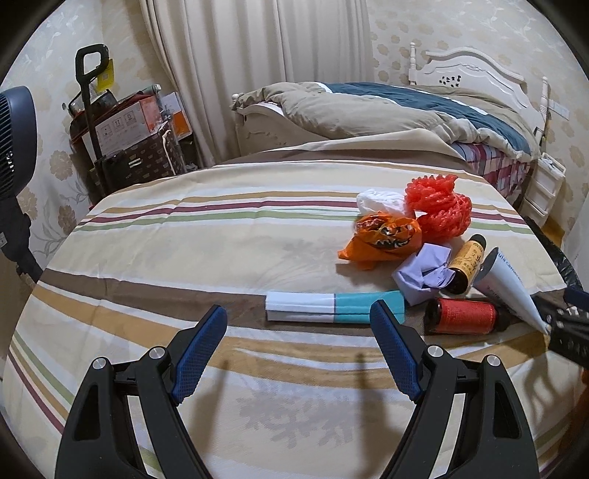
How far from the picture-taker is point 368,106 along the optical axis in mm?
450

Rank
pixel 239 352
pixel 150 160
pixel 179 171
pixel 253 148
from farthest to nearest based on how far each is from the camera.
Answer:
pixel 253 148, pixel 179 171, pixel 150 160, pixel 239 352

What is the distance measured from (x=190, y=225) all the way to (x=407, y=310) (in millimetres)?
230

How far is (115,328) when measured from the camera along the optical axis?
0.468ft

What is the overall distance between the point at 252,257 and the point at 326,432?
148 mm

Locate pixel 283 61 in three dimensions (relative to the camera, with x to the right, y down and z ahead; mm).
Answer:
(-98, -1521, 1383)

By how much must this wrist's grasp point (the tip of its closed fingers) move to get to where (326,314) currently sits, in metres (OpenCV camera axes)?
(0.020, 0.007, 0.008)

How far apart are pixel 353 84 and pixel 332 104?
54.62 inches

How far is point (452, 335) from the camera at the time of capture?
121 mm

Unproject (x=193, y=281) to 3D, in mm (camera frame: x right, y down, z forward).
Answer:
(-88, 29, 178)

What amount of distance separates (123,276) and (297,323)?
189 millimetres

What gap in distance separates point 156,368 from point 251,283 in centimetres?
11.4

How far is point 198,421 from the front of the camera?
3.80 inches

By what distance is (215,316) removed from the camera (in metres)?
0.10

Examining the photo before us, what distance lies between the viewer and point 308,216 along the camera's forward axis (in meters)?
0.23

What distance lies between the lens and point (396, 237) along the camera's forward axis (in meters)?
0.14

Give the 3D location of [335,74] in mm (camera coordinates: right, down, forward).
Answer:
(392, -1679, 1706)

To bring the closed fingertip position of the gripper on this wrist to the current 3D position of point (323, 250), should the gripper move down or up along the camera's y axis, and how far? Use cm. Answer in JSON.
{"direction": "up", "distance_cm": 3.2}

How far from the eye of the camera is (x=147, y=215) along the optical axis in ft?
0.88

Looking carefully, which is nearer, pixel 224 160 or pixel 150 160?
pixel 150 160

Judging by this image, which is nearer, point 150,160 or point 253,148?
point 150,160

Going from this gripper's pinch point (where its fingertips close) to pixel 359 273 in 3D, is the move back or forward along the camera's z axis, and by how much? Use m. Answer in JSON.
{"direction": "forward", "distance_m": 0.039}

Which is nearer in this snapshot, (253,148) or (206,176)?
(206,176)

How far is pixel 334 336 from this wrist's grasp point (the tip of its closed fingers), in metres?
0.03

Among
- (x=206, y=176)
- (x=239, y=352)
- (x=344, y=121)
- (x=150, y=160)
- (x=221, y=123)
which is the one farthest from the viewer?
(x=221, y=123)

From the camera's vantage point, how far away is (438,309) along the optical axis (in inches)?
4.60

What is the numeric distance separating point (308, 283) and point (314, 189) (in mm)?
139
